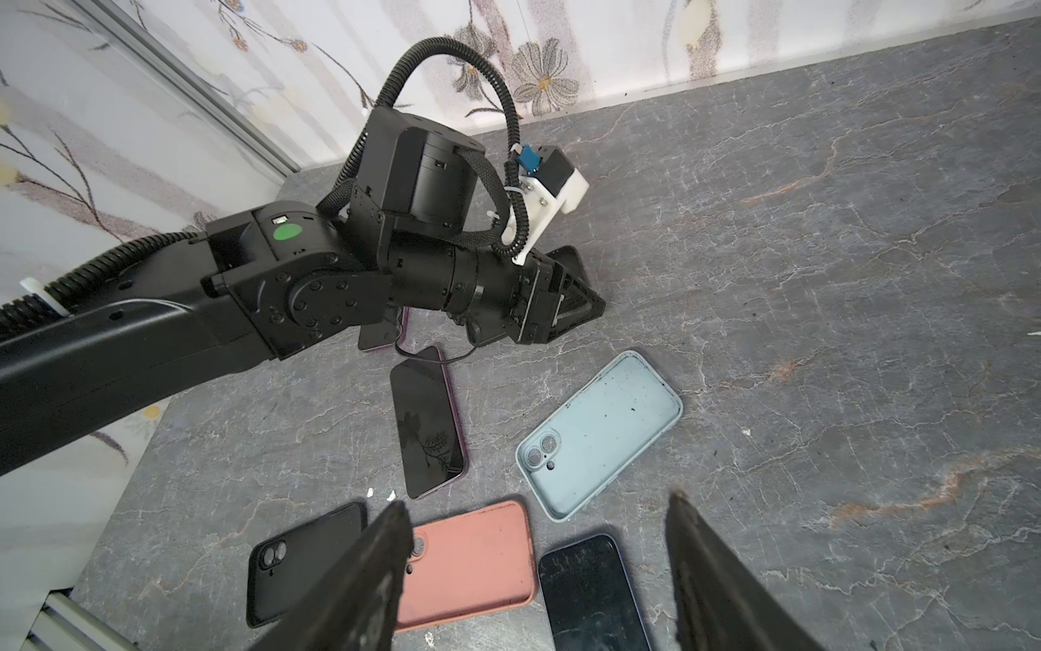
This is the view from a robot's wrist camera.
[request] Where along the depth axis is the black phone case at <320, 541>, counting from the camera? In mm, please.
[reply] 395 mm
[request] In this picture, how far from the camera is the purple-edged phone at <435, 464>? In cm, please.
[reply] 37.9 cm
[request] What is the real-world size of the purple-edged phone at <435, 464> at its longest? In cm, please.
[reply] 13.5 cm
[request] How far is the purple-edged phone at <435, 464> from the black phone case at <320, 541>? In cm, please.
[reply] 15.4 cm
